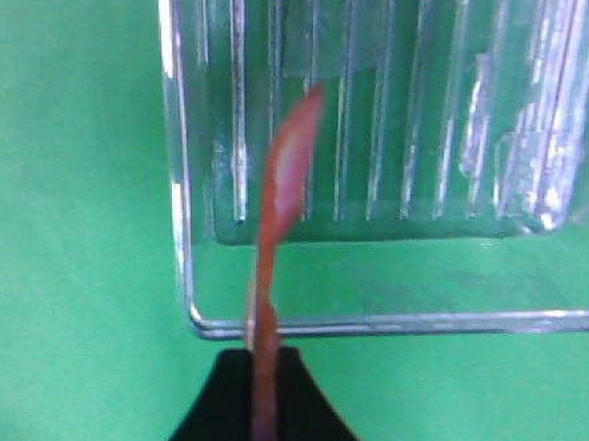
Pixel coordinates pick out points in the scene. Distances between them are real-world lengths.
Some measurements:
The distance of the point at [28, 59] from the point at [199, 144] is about 0.056 m.
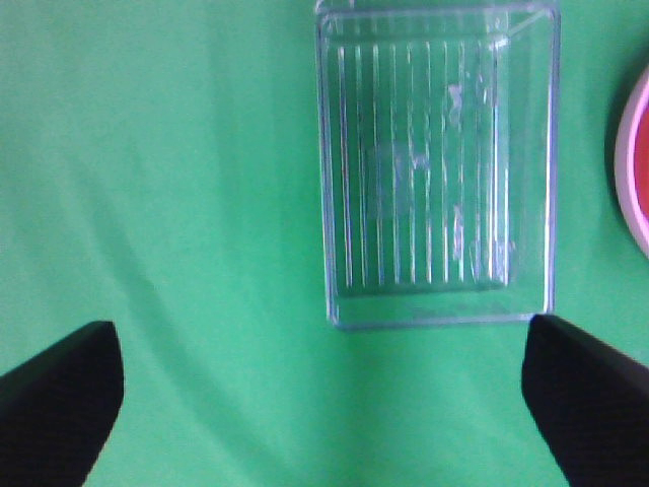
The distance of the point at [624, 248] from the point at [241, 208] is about 0.262 m.
